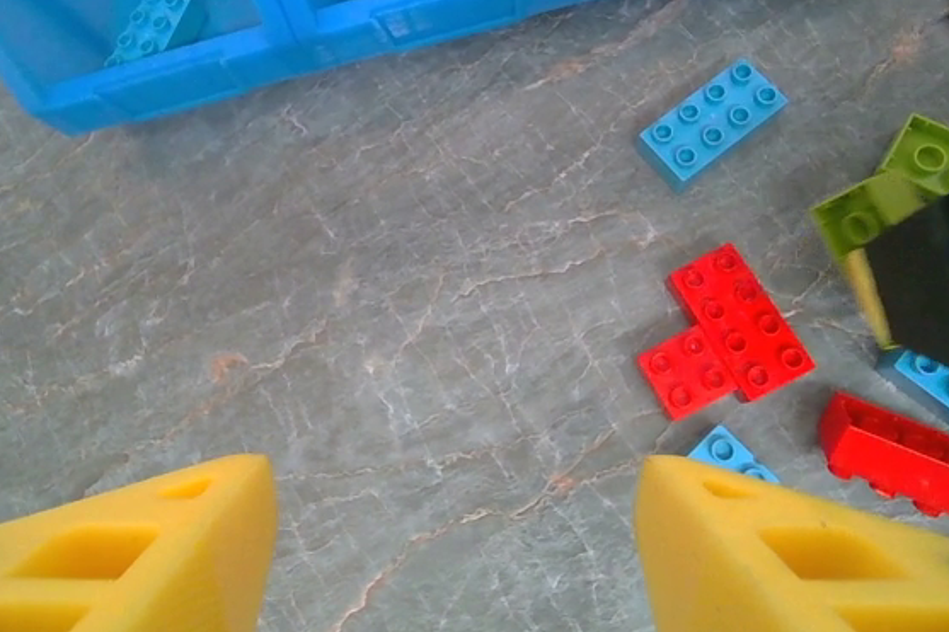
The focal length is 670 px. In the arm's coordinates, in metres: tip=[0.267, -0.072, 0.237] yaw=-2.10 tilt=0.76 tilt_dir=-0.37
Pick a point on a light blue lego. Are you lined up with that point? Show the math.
Light blue lego: at (713, 121)
Where the gripper would land if lowered vertically: (532, 457)
Error right in the image ~ 0.093 m
Error up in the image ~ 0.152 m
Image right, in the arm's axes = (cos(yaw), sin(yaw)) = (cos(-2.10), sin(-2.10)) = (-0.505, -0.863)
Image up, in the arm's axes = (-sin(yaw), cos(yaw)) = (0.863, -0.505)
Move = error right * image right + error up * image up = 0.093 * (-0.505, -0.863) + 0.152 * (0.863, -0.505) = (0.084, -0.157) m
Target = tip + move = (0.267, -0.072) + (0.084, -0.157) = (0.351, -0.229) m
Length of the move = sqrt(0.084**2 + (-0.157)**2) = 0.178 m
Lined up (within 0.02 m)? 0.178 >= 0.02, so no
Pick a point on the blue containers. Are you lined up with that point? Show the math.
Blue containers: at (419, 7)
Where the gripper would land if lowered vertically: (532, 457)
Error right in the image ~ -0.043 m
Error up in the image ~ 0.211 m
Image right, in the arm's axes = (cos(yaw), sin(yaw)) = (cos(-2.10), sin(-2.10)) = (-0.505, -0.863)
Image up, in the arm's axes = (-sin(yaw), cos(yaw)) = (0.863, -0.505)
Move = error right * image right + error up * image up = -0.043 * (-0.505, -0.863) + 0.211 * (0.863, -0.505) = (0.204, -0.069) m
Target = tip + move = (0.267, -0.072) + (0.204, -0.069) = (0.471, -0.141) m
Length of the move = sqrt(0.204**2 + (-0.069)**2) = 0.215 m
Lined up (within 0.02 m)? 0.215 >= 0.02, so no
